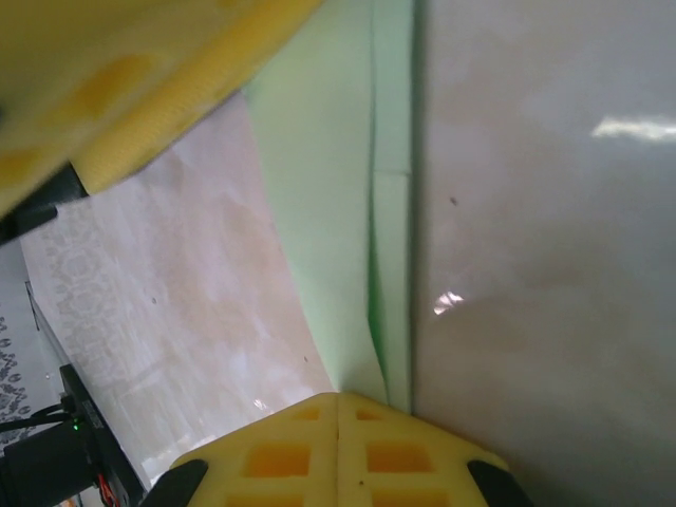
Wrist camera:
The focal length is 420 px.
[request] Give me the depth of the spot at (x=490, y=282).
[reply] Looks like 6.2 cm.
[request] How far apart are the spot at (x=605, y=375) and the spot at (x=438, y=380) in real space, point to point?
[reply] Looks like 2.7 cm.
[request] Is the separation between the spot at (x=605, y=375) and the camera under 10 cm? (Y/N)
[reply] Y
